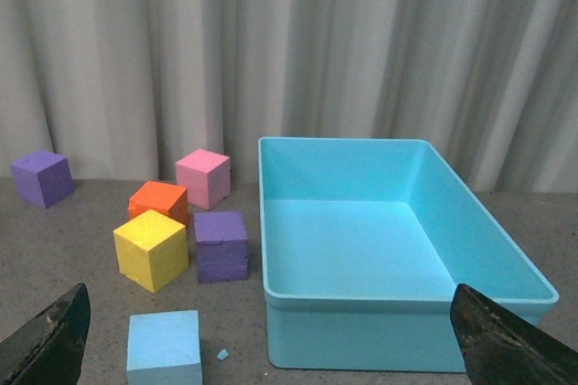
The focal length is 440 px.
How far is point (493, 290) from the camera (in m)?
0.427
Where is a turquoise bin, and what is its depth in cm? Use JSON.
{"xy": [375, 231], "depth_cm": 59.9}
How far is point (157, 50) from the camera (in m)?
0.657
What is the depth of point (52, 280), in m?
0.520
